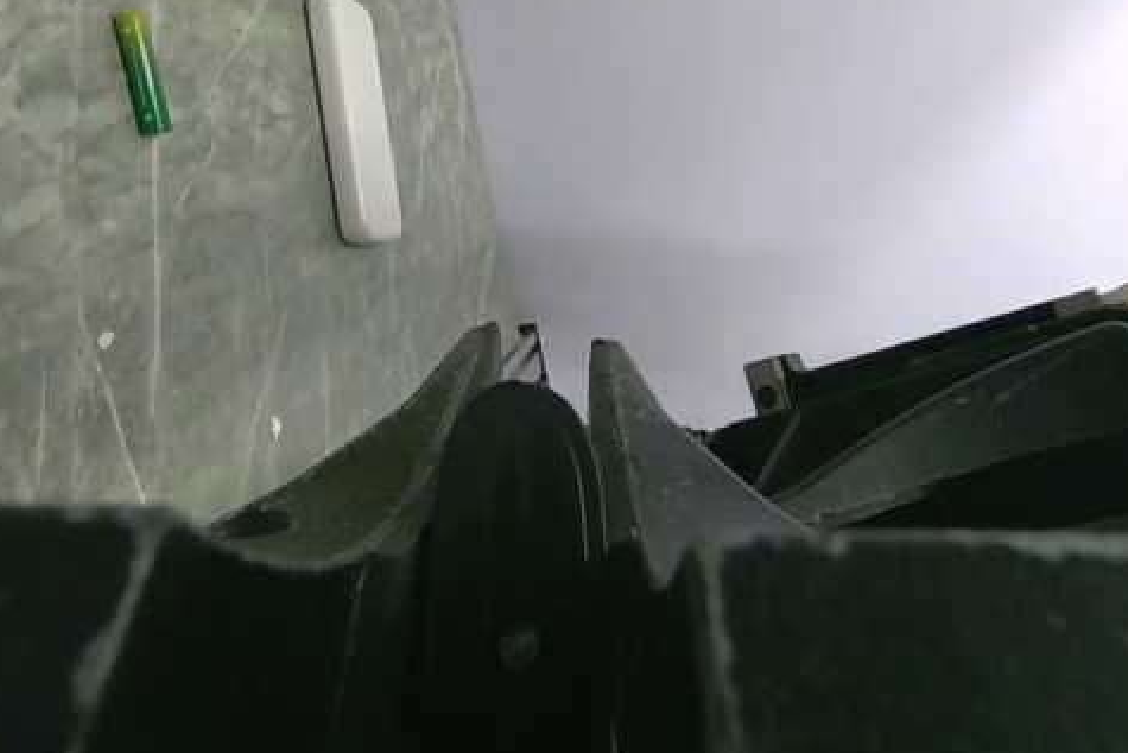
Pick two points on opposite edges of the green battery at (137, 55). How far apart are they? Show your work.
Real size ≈ 4.3 cm
Opposite edges: (128, 13), (156, 133)
Size in pixels = sqrt((156 - 128)^2 + (133 - 13)^2) = 123 px
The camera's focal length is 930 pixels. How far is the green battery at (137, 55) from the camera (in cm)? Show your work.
Depth = focal length * real size / size in pixels = 930 * 4.3 / 123 = 32.5 cm
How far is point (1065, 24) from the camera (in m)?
0.747
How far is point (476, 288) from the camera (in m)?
0.709
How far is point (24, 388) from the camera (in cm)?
26.0
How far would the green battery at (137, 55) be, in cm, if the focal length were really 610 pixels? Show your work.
Depth = focal length * real size / size in pixels = 610 * 4.3 / 123 = 21.3 cm
